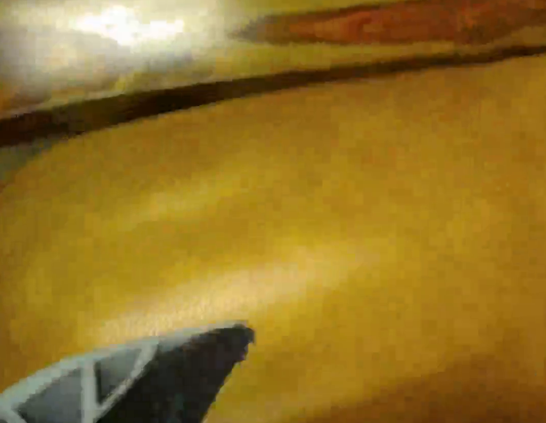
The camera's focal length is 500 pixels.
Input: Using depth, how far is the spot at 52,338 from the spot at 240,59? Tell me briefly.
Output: As the crow flies, the spot at 52,338 to the spot at 240,59 is 14.5 inches.
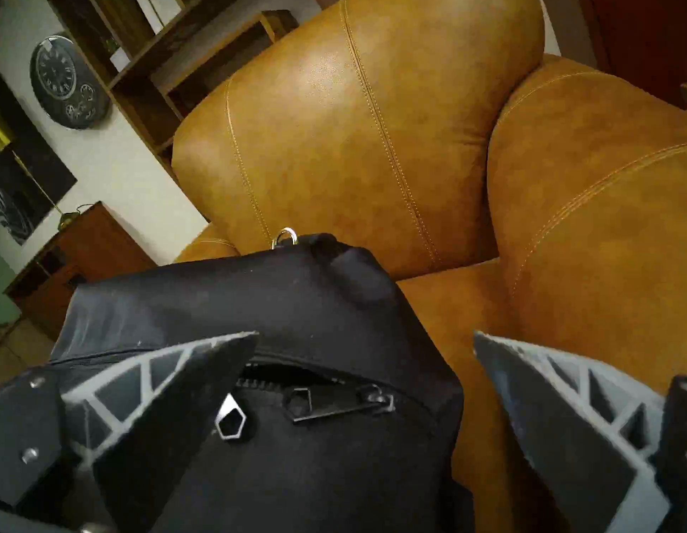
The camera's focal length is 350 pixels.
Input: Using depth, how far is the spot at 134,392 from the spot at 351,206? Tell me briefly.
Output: As the crow flies, the spot at 134,392 to the spot at 351,206 is 20.3 inches.
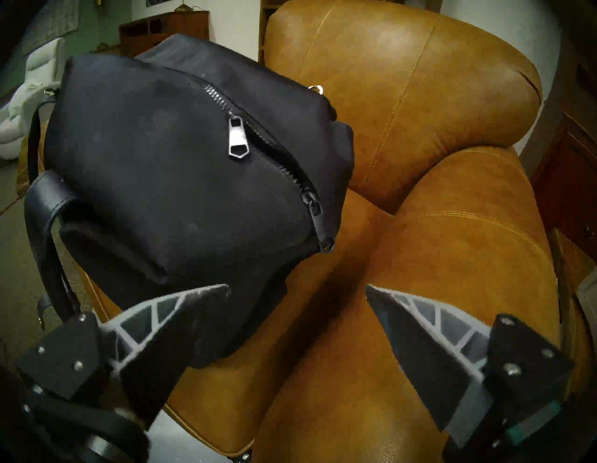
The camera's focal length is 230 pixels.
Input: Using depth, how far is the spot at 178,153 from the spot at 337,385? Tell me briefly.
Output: As the crow flies, the spot at 178,153 to the spot at 337,385 is 7.7 inches.
